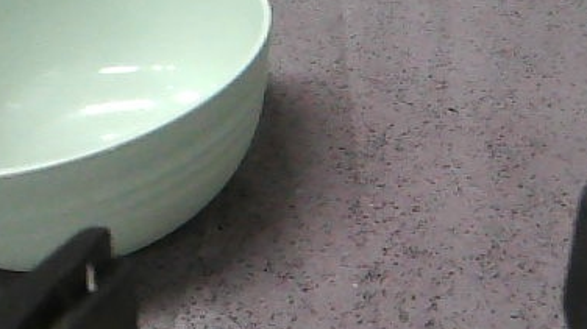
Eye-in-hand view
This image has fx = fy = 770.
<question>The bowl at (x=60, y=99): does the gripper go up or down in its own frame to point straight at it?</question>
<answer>It's down in the gripper's frame.</answer>
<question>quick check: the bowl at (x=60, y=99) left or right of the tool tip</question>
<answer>Should be left.</answer>
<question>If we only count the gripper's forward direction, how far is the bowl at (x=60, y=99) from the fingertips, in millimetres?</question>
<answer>Estimated 309 mm.</answer>
